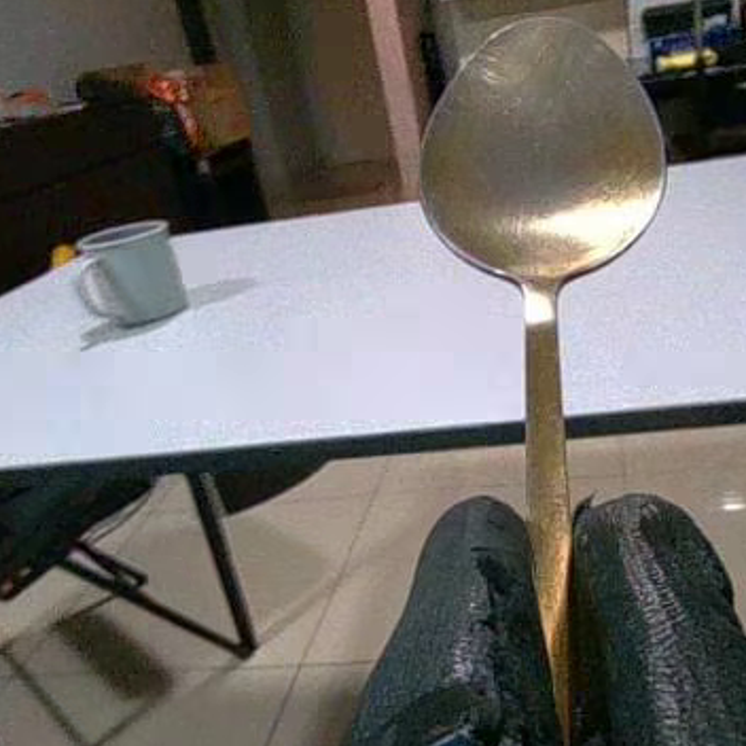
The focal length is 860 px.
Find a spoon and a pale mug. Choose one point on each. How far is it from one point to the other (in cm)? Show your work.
Spoon: at (541, 147), depth ≈ 13.8 cm
Pale mug: at (132, 285), depth ≈ 75.6 cm
Offset across the image ≈ 33.3 cm
Depth offset = 75.6 - 13.8 = 61.8 cm
Straight-line distance = sqrt(offset across the image^2 + depth offset^2) = sqrt(33.3^2 + 61.8^2) = 70.2 cm
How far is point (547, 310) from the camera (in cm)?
13.6
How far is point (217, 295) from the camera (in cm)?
83.4
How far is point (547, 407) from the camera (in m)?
0.126
